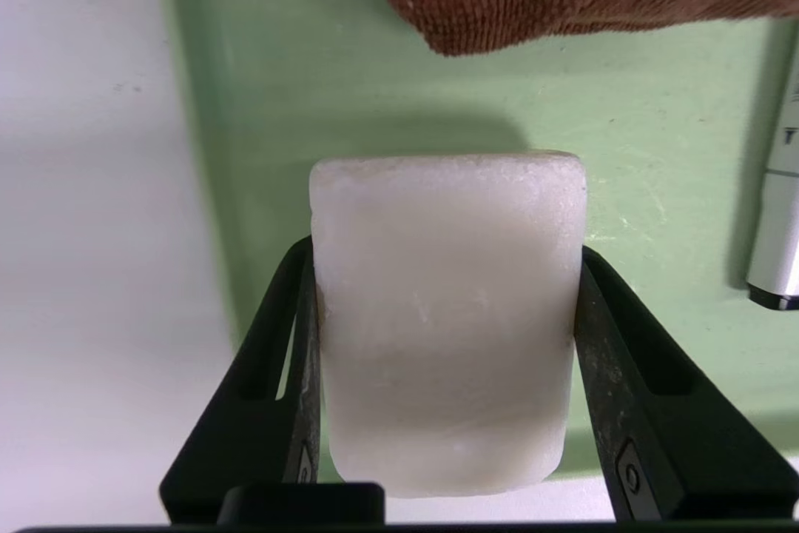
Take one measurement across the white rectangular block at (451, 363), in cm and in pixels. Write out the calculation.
True size ~ 8.8 cm
Edges: (446, 156), (455, 497)
Size in the image = sqrt((455 - 446)**2 + (497 - 156)**2) = 341 px
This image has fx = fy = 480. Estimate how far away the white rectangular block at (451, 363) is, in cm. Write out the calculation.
Depth = focal length * true size / size in the image = 480 * 8.8 / 341 = 12.4 cm
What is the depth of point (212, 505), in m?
0.07
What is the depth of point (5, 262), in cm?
12.9
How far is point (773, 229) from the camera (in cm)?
12.9
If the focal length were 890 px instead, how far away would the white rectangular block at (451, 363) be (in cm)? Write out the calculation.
Depth = focal length * true size / size in the image = 890 * 8.8 / 341 = 23.0 cm
